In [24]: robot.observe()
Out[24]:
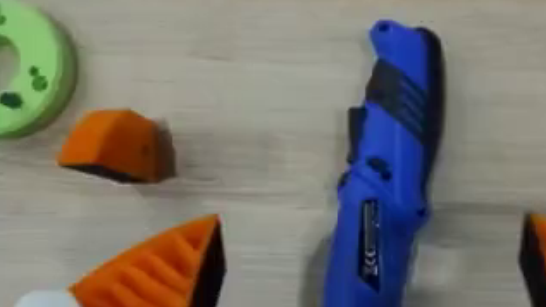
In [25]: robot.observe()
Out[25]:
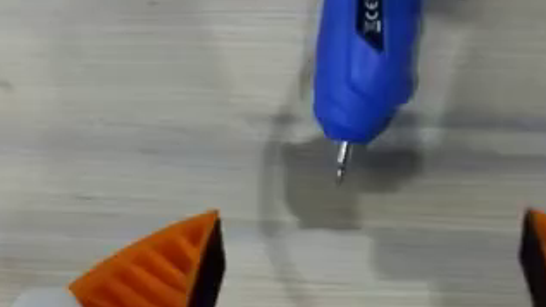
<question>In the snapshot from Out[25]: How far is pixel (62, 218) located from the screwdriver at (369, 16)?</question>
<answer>8.4 inches</answer>
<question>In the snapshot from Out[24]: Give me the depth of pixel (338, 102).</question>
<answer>15.8 inches</answer>
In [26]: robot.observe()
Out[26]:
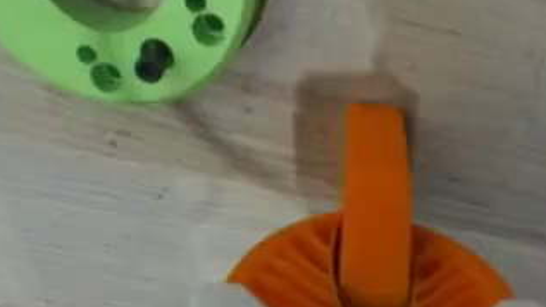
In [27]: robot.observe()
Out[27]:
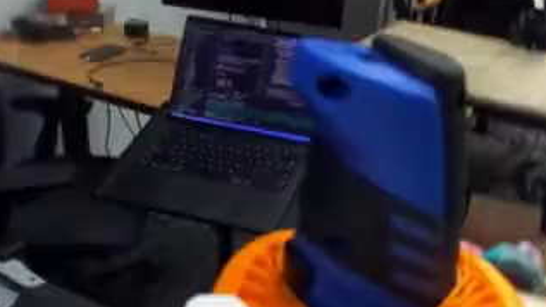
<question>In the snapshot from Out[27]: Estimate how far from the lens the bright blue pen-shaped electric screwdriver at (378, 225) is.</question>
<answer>6.4 inches</answer>
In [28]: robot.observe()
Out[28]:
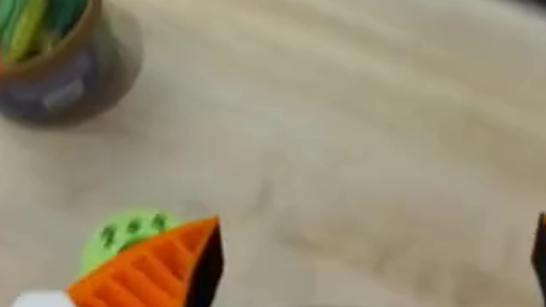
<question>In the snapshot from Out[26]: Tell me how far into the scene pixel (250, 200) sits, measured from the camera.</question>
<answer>9.8 inches</answer>
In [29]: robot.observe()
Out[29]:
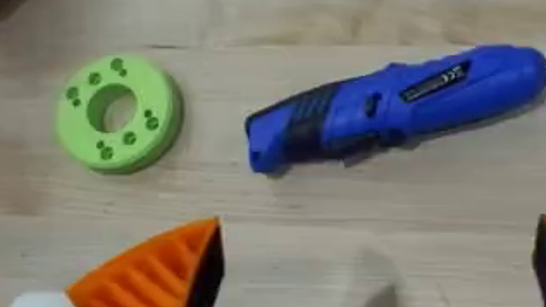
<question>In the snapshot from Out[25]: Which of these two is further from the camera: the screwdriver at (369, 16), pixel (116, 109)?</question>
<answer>pixel (116, 109)</answer>
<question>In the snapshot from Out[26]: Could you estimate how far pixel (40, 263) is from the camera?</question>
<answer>11.2 inches</answer>
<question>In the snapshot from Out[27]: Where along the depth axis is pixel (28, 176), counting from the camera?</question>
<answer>61.3 inches</answer>
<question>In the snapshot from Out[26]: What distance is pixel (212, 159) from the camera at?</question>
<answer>9.5 inches</answer>
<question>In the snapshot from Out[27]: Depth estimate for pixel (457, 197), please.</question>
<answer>6.2 inches</answer>
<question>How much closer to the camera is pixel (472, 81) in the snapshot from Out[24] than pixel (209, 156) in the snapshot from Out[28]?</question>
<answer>6.3 inches</answer>
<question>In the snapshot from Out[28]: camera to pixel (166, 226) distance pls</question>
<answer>19.7 inches</answer>
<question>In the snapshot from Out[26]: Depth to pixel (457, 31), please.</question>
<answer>7.9 inches</answer>
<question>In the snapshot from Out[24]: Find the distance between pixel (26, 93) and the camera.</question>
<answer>16.4 inches</answer>
